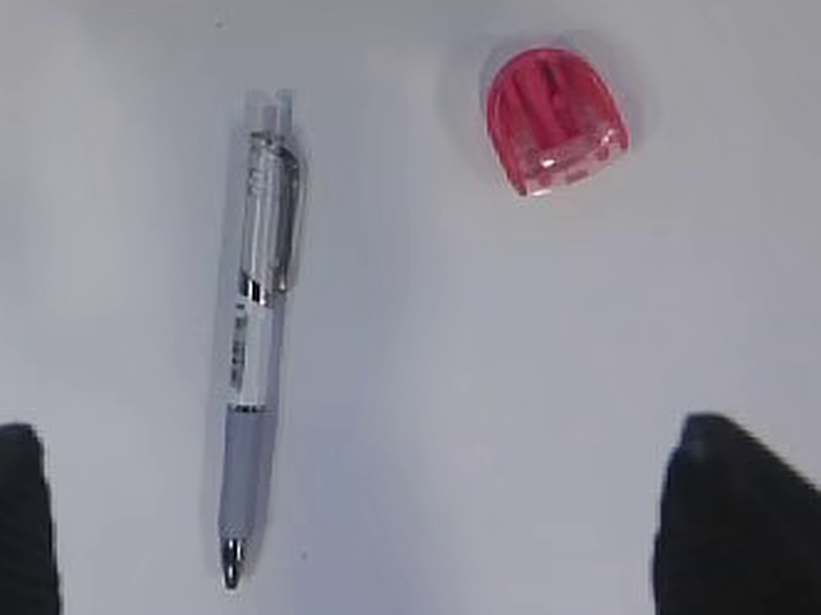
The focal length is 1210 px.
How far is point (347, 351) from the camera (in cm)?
37.5
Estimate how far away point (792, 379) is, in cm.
35.8
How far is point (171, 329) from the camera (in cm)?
38.2
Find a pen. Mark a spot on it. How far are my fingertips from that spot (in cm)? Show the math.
Where the fingertips would meet: at (347, 454), depth ≈ 12.1 cm
Pen: at (273, 166), depth ≈ 36.9 cm
Forward = object depth - fingertip depth = 36.9 - 12.1 = 24.8 cm
Right of the fingertips ≈ -2.5 cm
Down from the fingertips ≈ -3.6 cm
Distance = √(forward² + right² + down²) = √(24.8² + (-2.5)² + (-3.6)²) = 25.2 cm
